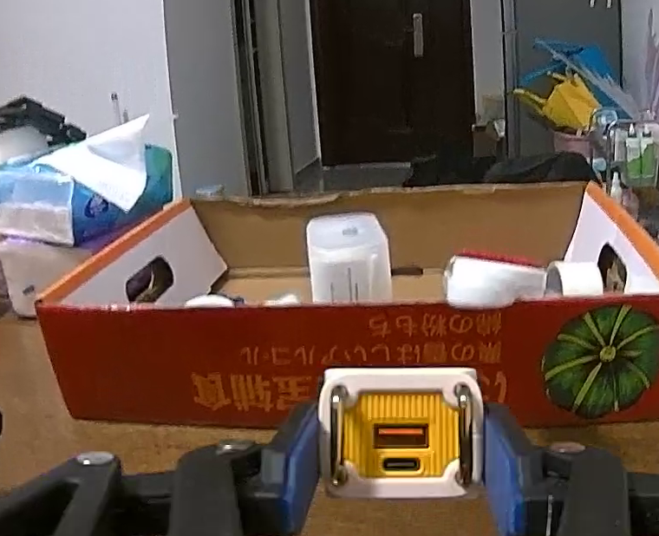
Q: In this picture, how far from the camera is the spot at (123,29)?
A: approx. 260.8 cm
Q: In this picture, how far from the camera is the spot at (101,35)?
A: approx. 263.1 cm
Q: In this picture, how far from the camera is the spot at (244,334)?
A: approx. 29.5 cm
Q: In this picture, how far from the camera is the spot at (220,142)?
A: approx. 324.0 cm
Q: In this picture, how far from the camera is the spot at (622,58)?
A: approx. 258.4 cm
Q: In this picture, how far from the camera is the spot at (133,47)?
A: approx. 262.5 cm
